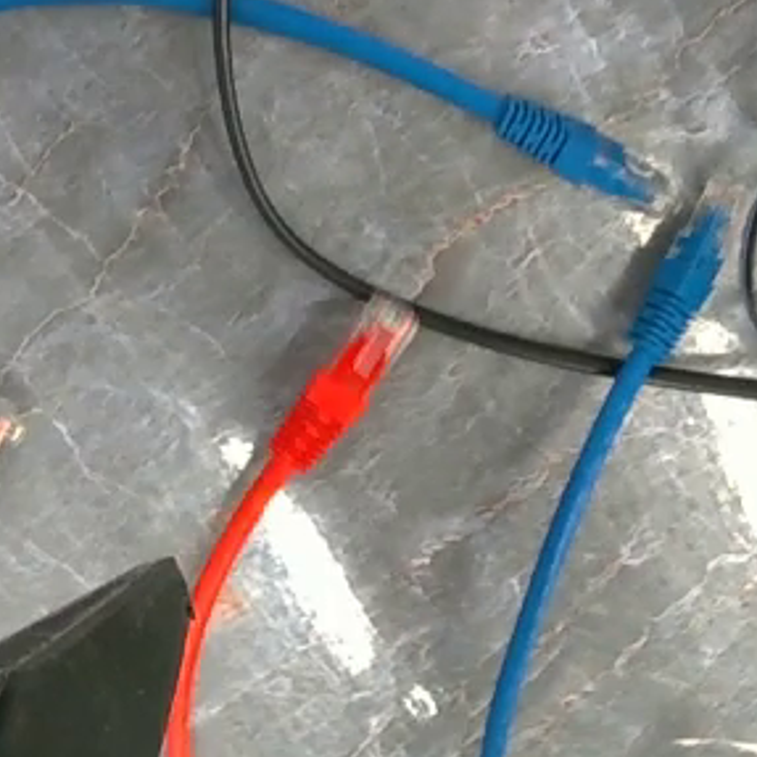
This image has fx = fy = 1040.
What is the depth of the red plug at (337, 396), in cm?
23.4
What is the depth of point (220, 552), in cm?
24.0
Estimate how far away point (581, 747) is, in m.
0.289
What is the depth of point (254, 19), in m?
0.211
